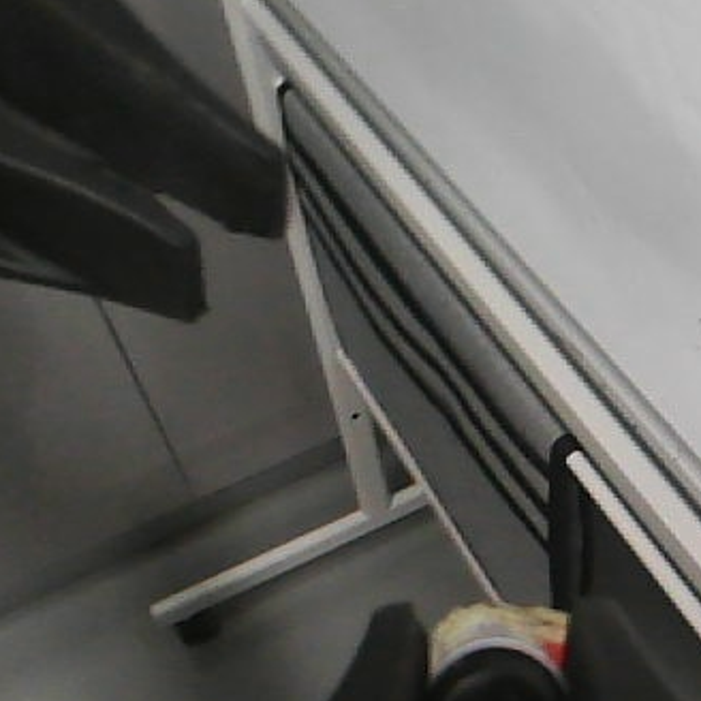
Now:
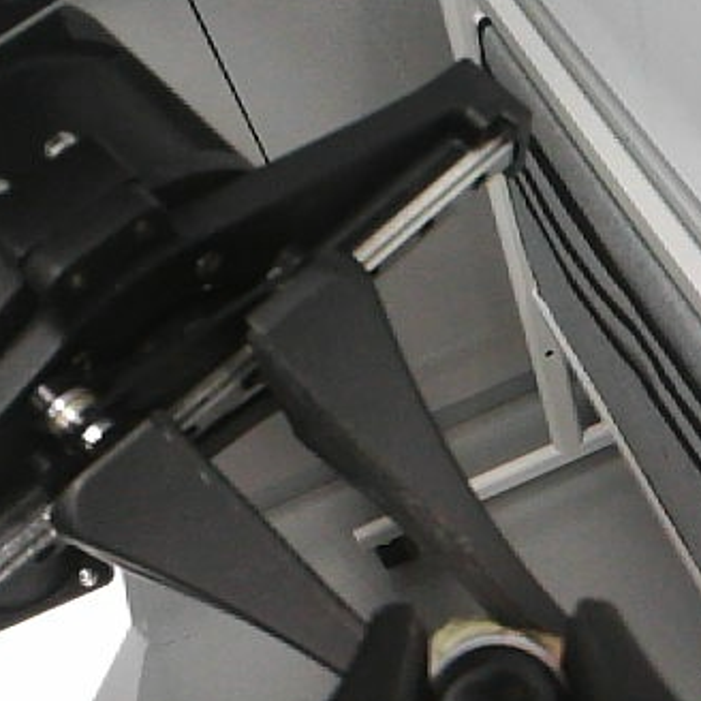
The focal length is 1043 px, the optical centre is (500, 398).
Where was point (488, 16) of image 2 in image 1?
[288, 78]
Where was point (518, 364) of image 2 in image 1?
[323, 432]
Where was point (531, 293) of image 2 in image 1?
[335, 353]
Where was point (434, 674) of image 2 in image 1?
on the gripper
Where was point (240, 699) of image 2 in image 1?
out of view
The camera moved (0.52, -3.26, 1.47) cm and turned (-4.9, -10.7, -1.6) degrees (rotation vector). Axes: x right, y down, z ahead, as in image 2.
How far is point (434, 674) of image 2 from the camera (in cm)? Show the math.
Match in image 1: it moves with the camera, so can't triangulate
Depth by eye: about 9.6 cm
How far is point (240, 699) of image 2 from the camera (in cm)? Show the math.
Match in image 1: out of view, so can't triangulate
Depth by eye: about 131.1 cm
